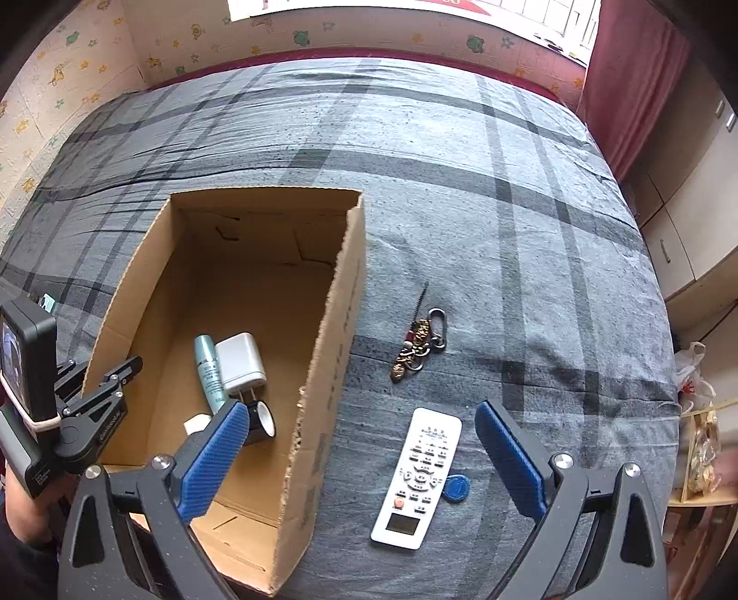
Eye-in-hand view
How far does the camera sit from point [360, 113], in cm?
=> ~45.1 cm
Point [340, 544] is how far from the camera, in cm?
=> ~20.3 cm
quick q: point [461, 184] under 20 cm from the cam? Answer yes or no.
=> no
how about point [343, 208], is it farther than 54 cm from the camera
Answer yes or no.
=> no
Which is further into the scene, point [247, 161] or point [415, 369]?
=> point [247, 161]
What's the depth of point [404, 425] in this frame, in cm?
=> ~25.4 cm
